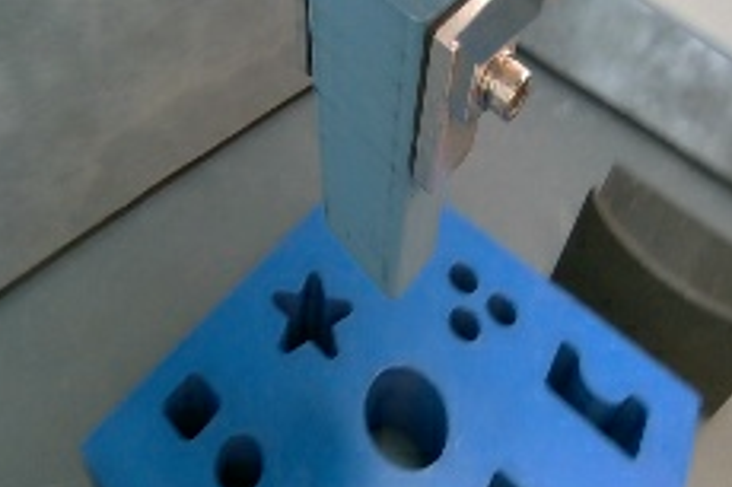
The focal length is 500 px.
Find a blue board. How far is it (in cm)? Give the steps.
Location: (472, 437)
Endpoints: (119, 407), (695, 407)
Size in pixels = 695 - 119 = 576 px
Real size ≈ 30.1 cm
Depth = focal length · real size / size in pixels = 500 · 30.1 / 576 = 26.1 cm
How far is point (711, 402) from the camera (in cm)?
32.3
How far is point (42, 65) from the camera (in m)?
0.335
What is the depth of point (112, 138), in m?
0.362
